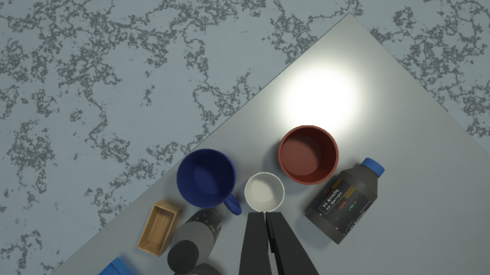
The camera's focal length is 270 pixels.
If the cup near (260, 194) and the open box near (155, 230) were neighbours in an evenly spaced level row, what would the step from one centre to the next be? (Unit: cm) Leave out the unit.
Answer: 16
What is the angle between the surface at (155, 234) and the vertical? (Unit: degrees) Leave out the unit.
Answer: 90
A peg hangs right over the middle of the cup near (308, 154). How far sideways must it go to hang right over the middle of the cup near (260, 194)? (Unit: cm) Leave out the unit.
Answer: 8
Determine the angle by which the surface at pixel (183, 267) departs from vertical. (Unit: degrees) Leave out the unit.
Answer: 90
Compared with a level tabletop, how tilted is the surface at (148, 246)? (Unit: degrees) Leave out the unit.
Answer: 89
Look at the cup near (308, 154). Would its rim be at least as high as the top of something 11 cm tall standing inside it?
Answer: no
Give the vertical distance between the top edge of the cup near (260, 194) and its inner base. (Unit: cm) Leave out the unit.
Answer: 4
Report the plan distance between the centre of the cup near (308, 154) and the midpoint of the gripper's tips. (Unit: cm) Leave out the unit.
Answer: 8
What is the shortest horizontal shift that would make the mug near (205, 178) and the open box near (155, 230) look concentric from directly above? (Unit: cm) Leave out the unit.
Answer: 11
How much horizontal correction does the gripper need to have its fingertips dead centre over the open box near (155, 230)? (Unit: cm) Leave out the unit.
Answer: 16
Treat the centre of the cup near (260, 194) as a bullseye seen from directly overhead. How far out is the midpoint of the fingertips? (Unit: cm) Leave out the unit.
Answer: 2
